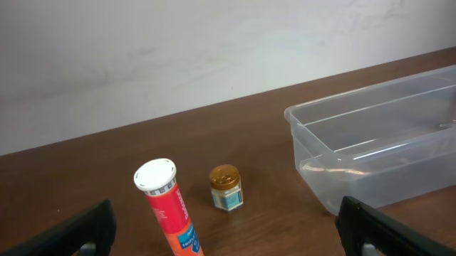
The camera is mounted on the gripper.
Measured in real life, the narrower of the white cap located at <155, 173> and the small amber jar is the white cap.
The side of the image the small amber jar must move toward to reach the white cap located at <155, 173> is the left.
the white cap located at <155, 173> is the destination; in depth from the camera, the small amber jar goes closer
